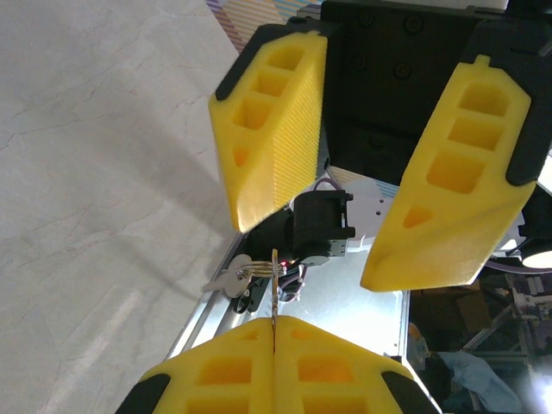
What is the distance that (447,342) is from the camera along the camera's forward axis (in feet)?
9.685

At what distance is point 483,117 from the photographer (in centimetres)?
8.1

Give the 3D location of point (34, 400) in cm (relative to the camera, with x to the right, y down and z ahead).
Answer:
(-18.2, 14.8, 25.8)

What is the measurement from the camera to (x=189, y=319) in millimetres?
382

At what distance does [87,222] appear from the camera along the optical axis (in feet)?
1.060

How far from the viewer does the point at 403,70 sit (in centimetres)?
11.8

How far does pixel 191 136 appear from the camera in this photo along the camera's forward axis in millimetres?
457

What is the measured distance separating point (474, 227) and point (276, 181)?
0.054 metres

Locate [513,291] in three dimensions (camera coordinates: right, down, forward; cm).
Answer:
(206.6, 71.5, 285.4)

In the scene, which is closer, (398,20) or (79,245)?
(398,20)

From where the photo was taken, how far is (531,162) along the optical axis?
0.074 meters

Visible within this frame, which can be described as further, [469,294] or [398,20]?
[469,294]

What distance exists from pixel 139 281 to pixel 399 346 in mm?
681

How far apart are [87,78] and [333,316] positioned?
1.742 feet

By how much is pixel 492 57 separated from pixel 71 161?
1.136 ft

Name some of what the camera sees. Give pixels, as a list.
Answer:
- key (274,293)
- wire ring (259,270)

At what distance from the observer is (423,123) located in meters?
0.126

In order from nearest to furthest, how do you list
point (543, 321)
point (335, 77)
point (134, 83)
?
point (335, 77) < point (134, 83) < point (543, 321)
